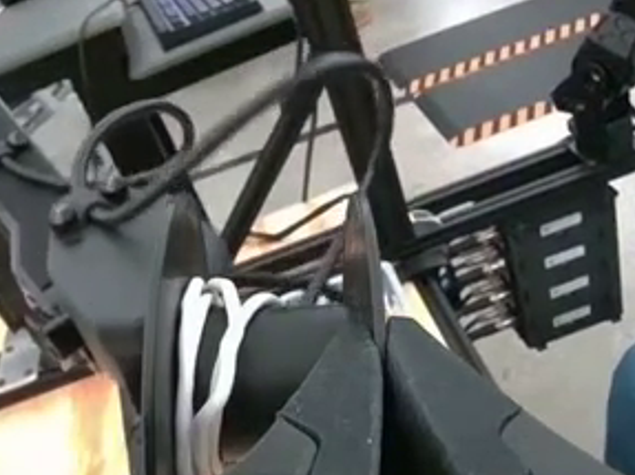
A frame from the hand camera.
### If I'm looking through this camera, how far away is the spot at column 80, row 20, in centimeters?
103.6

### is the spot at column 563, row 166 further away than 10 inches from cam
Yes.

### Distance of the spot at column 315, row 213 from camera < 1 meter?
Yes.

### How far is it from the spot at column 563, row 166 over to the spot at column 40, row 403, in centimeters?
60.1

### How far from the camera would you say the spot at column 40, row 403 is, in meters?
0.733

